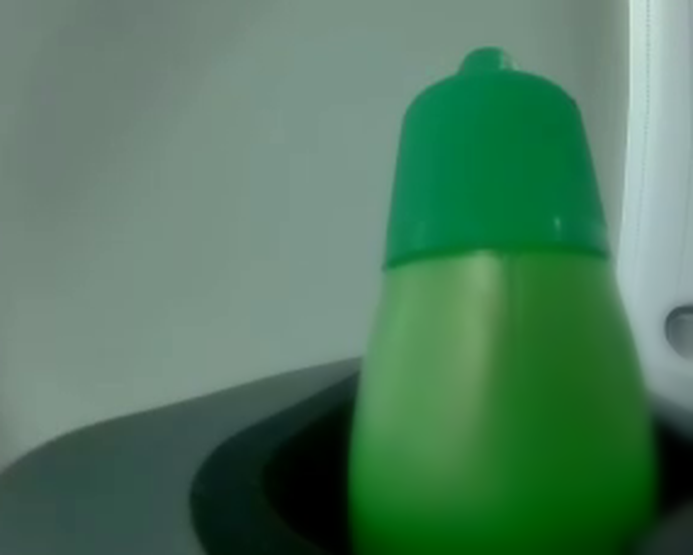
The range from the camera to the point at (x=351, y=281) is 0.326 m.
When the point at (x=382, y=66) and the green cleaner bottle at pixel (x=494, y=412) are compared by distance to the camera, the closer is the green cleaner bottle at pixel (x=494, y=412).
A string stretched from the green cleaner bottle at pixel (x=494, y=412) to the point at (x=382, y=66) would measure 0.279 m.
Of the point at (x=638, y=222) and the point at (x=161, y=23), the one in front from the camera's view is the point at (x=161, y=23).
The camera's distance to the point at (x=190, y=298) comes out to 0.331 m.
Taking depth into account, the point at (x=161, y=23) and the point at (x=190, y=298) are 0.220 m apart.
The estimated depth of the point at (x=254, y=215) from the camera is 0.307 m.
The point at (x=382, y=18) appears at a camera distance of 0.250 m.
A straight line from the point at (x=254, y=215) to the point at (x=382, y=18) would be 0.189 m long.
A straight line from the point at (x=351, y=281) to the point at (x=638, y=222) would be 0.313 m long.
